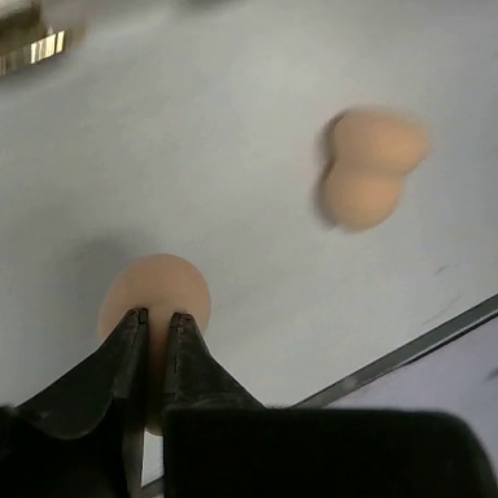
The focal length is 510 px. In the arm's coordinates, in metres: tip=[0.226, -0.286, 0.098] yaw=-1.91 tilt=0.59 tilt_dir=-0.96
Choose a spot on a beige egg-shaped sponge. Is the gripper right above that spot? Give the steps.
Beige egg-shaped sponge: pixel (153, 297)
Spot straight below the gripper: (100, 235)
Offset right in the image ≈ 0.000 m
Offset up in the image ≈ 0.007 m, ignoring height (the point only appears below the landing spot because of the viewpoint)
Image right, in the arm's axes = (cos(yaw), sin(yaw)) = (cos(-1.91), sin(-1.91)) = (-0.333, -0.943)
Image up, in the arm's axes = (-sin(yaw), cos(yaw)) = (0.943, -0.333)
Move = offset right * image right + offset up * image up = 0.000 * (-0.333, -0.943) + 0.007 * (0.943, -0.333) = (0.007, -0.002) m
Goal = tip + move = (0.226, -0.286) + (0.007, -0.002) = (0.233, -0.288) m
Distance to move = sqrt(0.007^2 + (-0.002)^2) = 0.007 m
Lined up (within 0.02 m)? 0.007 < 0.02, so yes
